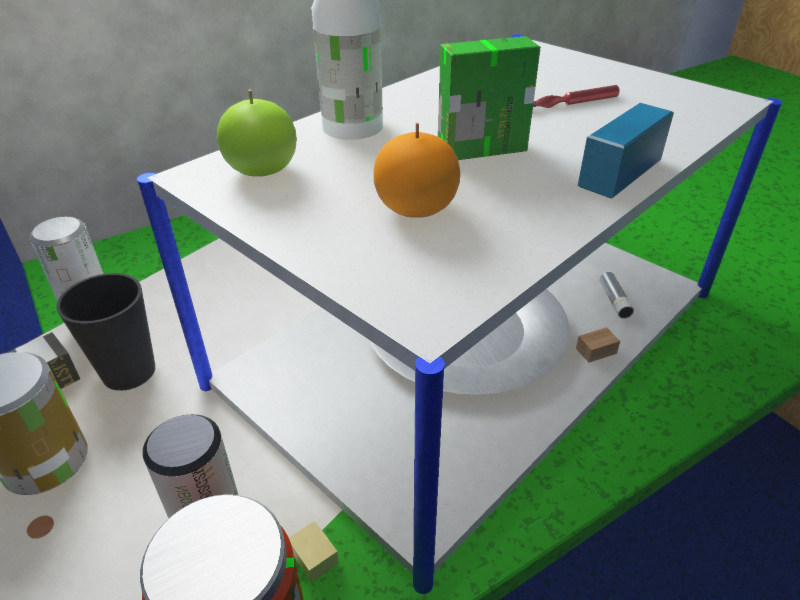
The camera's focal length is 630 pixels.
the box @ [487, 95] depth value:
0.498 metres
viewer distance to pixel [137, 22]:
0.885 metres
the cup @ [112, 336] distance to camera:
0.602 metres
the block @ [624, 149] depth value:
0.450 metres
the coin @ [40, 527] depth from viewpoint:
0.533 metres
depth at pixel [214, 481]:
0.443 metres
